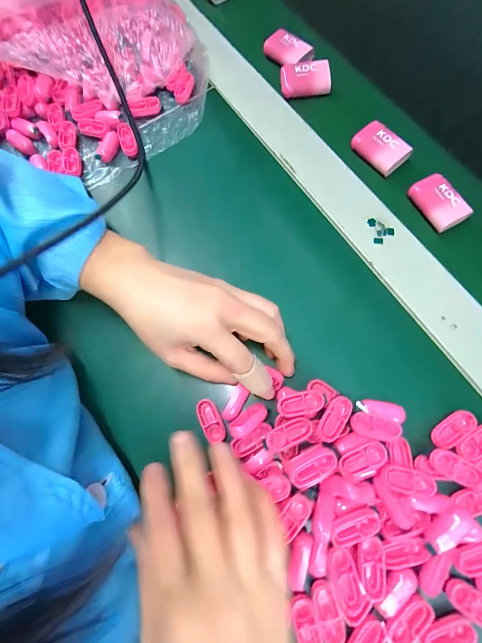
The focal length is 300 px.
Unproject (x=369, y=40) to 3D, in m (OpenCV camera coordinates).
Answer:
(0.254, -0.557, 0.600)

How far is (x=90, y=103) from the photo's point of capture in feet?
1.07

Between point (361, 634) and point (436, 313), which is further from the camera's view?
point (436, 313)

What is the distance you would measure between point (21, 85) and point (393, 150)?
0.39 metres

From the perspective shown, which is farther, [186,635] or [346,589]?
[346,589]

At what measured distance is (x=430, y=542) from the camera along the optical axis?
196 millimetres

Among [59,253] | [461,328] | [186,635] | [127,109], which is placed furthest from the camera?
[127,109]

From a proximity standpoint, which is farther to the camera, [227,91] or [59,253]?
[227,91]

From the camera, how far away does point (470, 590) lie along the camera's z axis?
0.646 ft

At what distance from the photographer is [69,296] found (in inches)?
10.73

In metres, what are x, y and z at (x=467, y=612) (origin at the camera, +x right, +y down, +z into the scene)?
(0.145, 0.185, 0.193)

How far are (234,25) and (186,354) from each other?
18.65 inches

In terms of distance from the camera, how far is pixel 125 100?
1.028 feet

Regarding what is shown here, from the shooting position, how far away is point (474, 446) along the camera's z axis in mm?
218

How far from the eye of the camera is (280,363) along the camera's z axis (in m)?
0.23

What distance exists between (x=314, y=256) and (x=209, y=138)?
0.20m

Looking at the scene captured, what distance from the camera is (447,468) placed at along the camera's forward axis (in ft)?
0.68

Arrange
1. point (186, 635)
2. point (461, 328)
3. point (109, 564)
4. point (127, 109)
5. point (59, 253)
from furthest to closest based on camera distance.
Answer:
point (127, 109) > point (461, 328) > point (59, 253) > point (109, 564) > point (186, 635)

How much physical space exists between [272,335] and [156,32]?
34.4cm

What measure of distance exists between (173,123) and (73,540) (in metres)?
0.38

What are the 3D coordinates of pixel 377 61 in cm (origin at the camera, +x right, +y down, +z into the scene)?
(28.2, -53.7, 62.7)

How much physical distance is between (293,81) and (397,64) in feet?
1.70

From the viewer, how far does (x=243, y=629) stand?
0.14 meters
